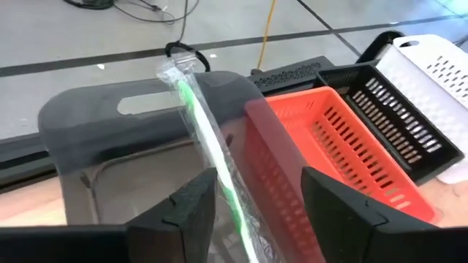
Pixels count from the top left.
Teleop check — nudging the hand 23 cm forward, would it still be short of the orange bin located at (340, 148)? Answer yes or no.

no

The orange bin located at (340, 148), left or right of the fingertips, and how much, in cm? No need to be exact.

right by 10

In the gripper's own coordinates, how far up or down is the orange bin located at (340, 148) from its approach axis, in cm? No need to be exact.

down by 5

